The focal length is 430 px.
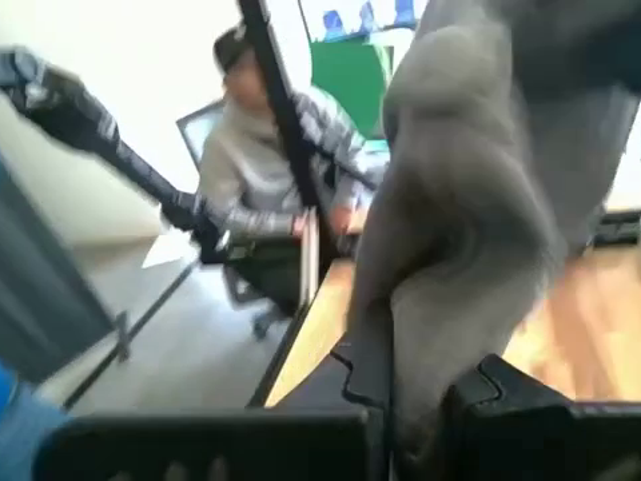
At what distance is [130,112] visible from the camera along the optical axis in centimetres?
266.7

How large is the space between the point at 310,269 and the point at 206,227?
10.17 inches

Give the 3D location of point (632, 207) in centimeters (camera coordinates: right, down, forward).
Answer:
(50.4, -5.3, 65.3)

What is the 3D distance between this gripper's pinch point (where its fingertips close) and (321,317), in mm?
577

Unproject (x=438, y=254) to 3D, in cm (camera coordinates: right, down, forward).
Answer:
(2.7, 0.3, 9.6)

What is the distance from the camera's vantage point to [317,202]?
2.440 ft

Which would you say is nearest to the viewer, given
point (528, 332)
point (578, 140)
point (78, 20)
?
point (578, 140)

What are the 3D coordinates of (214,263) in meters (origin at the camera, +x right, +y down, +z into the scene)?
(-0.213, 0.048, 0.900)

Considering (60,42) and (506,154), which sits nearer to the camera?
(506,154)

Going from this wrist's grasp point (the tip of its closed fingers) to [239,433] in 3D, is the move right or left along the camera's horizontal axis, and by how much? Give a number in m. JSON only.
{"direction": "left", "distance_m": 0.026}

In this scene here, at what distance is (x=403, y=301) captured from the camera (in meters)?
0.094

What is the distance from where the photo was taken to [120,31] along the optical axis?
8.094ft

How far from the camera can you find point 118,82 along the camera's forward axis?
258.4 centimetres

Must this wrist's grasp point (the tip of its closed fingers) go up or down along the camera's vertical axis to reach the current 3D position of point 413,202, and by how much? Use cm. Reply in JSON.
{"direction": "up", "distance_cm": 2.7}

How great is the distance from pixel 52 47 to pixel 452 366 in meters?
3.021

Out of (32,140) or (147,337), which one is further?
(32,140)

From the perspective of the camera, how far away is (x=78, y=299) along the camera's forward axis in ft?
7.487

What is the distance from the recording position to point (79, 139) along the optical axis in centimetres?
69.9

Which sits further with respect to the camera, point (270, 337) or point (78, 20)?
point (78, 20)

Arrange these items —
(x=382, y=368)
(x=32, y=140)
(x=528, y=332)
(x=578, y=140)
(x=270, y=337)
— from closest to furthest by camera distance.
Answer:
1. (x=382, y=368)
2. (x=578, y=140)
3. (x=528, y=332)
4. (x=270, y=337)
5. (x=32, y=140)

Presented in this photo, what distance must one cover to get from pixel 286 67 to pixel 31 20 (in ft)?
8.121

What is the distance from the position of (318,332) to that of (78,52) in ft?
8.428

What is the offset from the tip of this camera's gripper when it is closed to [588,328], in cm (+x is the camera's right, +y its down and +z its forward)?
(31.2, 9.0, 39.9)

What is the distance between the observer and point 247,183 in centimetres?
144.7

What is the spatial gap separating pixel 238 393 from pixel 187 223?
3.721ft

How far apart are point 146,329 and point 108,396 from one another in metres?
0.444

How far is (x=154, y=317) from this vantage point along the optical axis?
8.167 ft
